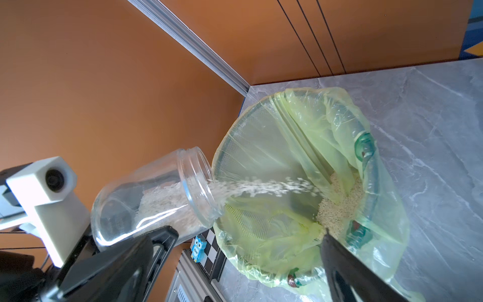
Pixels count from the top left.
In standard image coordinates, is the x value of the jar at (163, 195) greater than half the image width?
no
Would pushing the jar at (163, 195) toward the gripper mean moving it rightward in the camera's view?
yes
